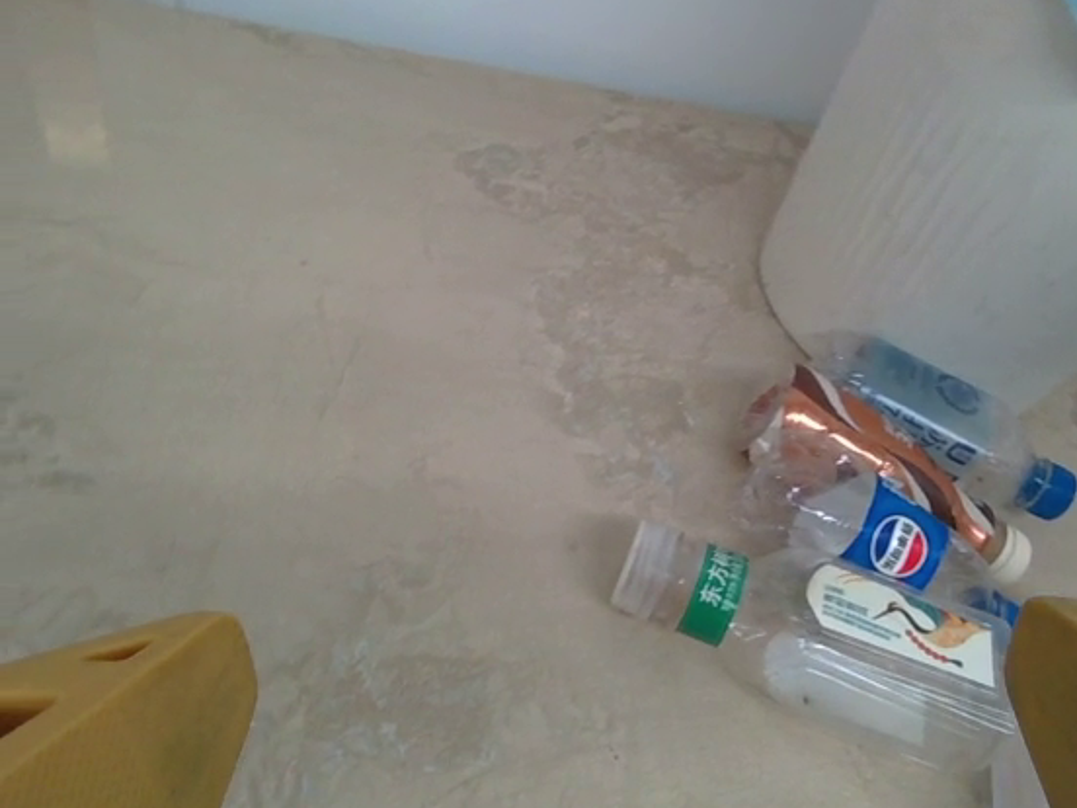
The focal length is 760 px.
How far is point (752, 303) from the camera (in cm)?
52.1
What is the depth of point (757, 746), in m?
0.315
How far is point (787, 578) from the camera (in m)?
0.316
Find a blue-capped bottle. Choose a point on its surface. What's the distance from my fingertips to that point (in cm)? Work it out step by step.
Where the fingertips would meet: at (623, 639), depth ≈ 9.4 cm
Blue-capped bottle: at (964, 426), depth ≈ 41.5 cm
Forward = object depth − fingertip depth = 41.5 − 9.4 = 32.1 cm
Right of the fingertips ≈ 19.0 cm
Down from the fingertips ≈ 0.1 cm
Total distance = √(forward² + right² + down²) = √(32.1² + 19.0² + 0.1²) = 37.3 cm
